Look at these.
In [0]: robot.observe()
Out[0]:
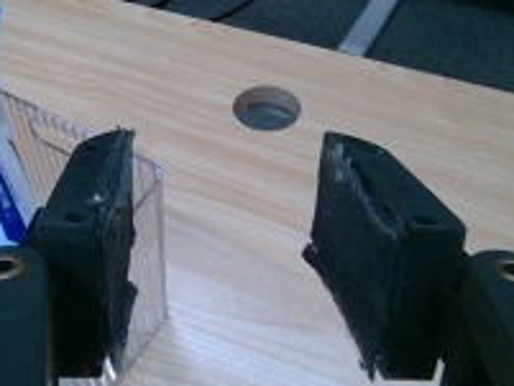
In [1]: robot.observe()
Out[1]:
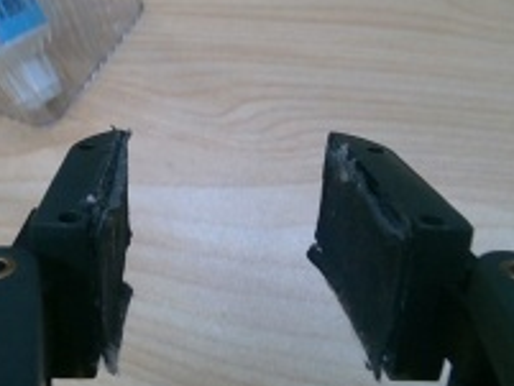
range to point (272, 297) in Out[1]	0.173 m.
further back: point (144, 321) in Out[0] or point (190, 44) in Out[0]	Point (190, 44) in Out[0].
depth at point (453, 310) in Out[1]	0.079 m.
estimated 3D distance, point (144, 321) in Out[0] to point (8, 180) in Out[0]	0.099 m.
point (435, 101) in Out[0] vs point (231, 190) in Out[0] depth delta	0.060 m.
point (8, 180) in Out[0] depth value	0.226 m.
